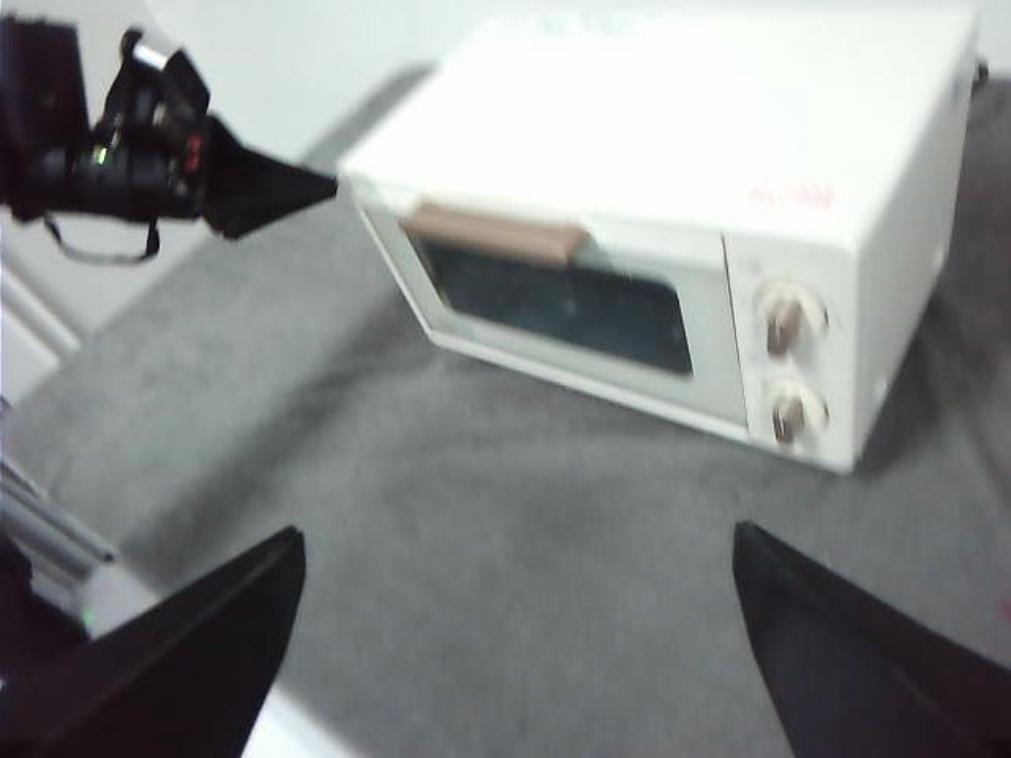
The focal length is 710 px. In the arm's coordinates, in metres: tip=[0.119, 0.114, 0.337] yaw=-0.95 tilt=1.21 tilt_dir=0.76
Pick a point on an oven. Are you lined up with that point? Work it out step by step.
Oven: at (711, 158)
Where the gripper would land, going straight down: below the image
Error right in the image ≈ 0.073 m
Error up in the image ≈ 0.296 m
Image right, in the arm's axes = (cos(yaw), sin(yaw)) = (cos(-0.95), sin(-0.95)) = (0.582, -0.813)
Image up, in the arm's axes = (-sin(yaw), cos(yaw)) = (0.813, 0.582)
Move = error right × image right + error up × image up = 0.073 × (0.582, -0.813) + 0.296 × (0.813, 0.582) = (0.283, 0.113) m
Target = tip + move = (0.119, 0.114) + (0.283, 0.113) = (0.402, 0.227) m
Distance to move = √(0.283² + 0.113²) = 0.305 m
Lined up (within 0.02 m)? 0.305 ≥ 0.02, so no
